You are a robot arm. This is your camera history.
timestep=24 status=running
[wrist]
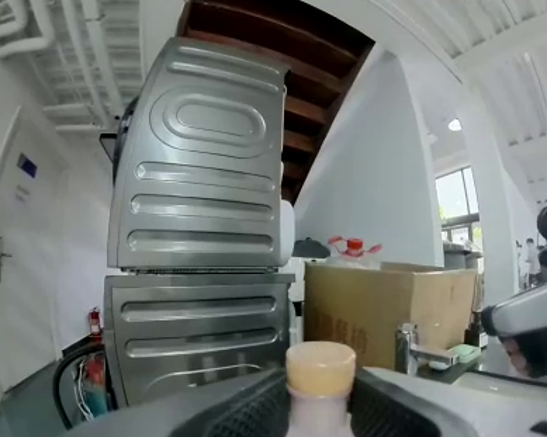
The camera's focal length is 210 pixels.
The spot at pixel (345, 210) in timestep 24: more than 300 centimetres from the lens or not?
no
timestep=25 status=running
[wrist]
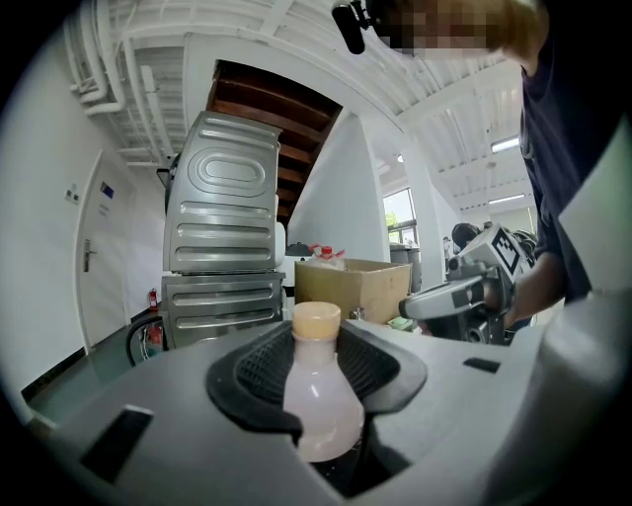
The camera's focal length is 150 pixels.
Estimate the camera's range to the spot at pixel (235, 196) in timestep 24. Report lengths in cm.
64.1 centimetres, roughly.
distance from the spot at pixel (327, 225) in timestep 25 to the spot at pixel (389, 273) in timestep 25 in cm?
It comes to 110.4 centimetres.
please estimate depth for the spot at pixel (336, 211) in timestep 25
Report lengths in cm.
156.1 centimetres or so.
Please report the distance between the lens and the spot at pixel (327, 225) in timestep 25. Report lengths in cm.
It's 168.8 centimetres away.
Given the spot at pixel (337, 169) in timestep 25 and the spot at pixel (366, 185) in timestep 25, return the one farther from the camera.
The spot at pixel (337, 169) in timestep 25.
